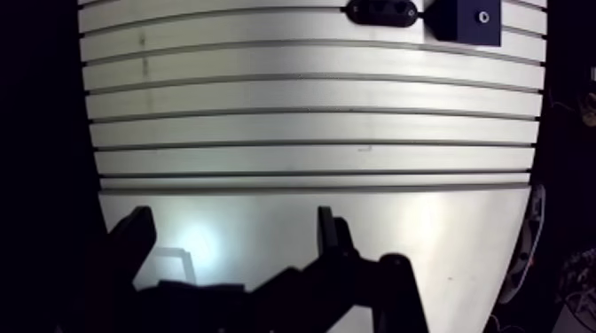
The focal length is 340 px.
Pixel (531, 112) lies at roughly 48.8 cm from the camera.
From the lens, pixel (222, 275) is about 59.5 cm away.
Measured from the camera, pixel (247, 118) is 50.0 cm away.
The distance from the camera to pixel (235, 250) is 57.5 cm.
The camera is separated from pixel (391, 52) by 46.4 cm.
